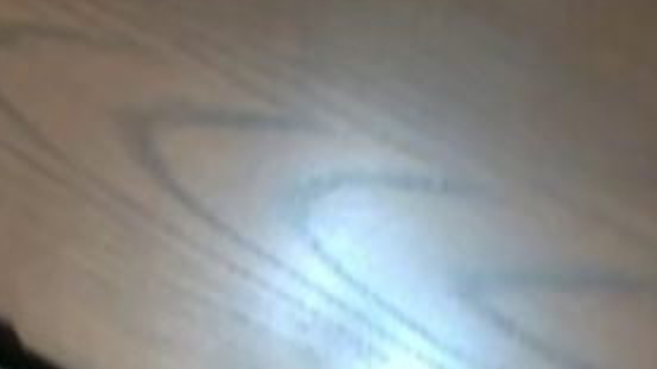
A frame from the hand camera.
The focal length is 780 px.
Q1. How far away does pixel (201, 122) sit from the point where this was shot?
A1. 39.9 centimetres

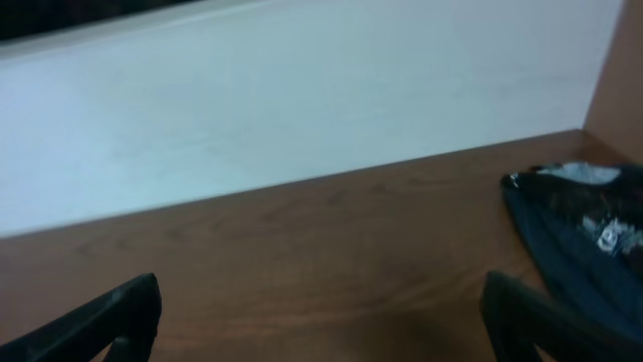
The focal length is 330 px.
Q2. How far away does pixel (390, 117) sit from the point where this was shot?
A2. 65.9 centimetres

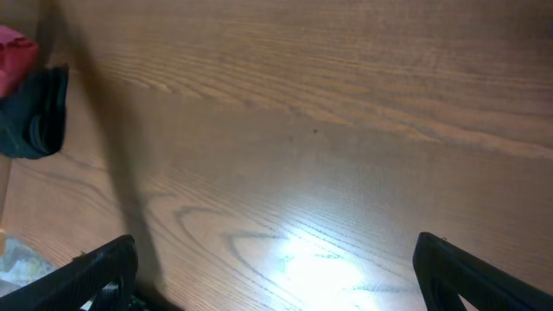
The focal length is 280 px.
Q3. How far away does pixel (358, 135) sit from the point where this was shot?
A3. 38.2 centimetres

